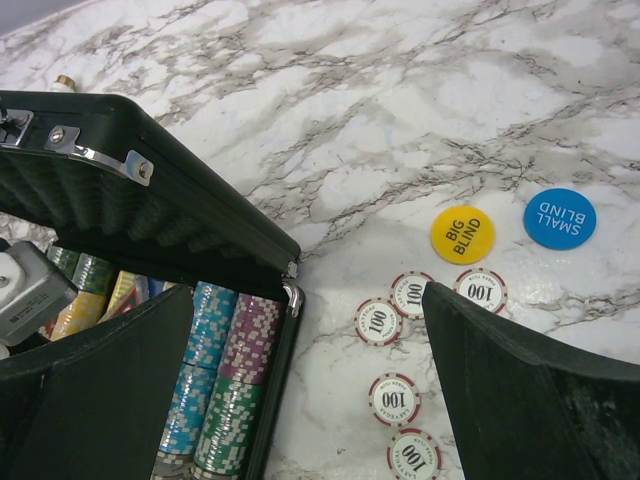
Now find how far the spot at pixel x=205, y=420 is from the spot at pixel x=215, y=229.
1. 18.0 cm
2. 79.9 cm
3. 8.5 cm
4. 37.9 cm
1
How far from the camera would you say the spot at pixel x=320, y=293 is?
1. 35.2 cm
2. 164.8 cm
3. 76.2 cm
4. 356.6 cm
1
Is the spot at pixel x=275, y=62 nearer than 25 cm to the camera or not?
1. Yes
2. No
2
